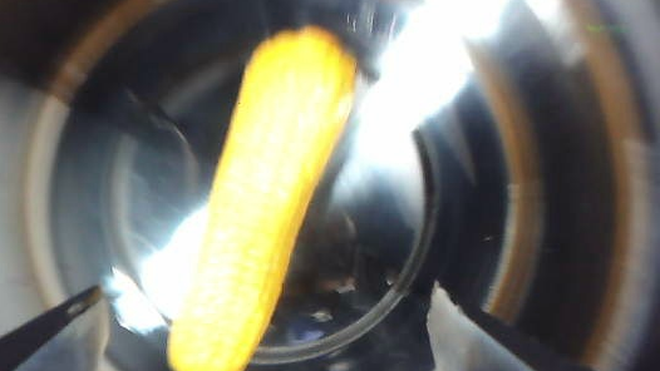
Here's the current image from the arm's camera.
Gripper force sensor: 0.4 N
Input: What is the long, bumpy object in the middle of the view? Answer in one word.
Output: Corn
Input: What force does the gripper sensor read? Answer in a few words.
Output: 0.4 N
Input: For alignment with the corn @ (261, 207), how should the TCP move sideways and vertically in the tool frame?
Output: left 2mm; up 2mm
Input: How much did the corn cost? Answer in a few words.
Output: Can't tell from the photo
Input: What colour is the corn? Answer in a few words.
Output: Bright yellow-orange
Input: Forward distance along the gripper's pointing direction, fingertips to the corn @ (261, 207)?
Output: 53mm
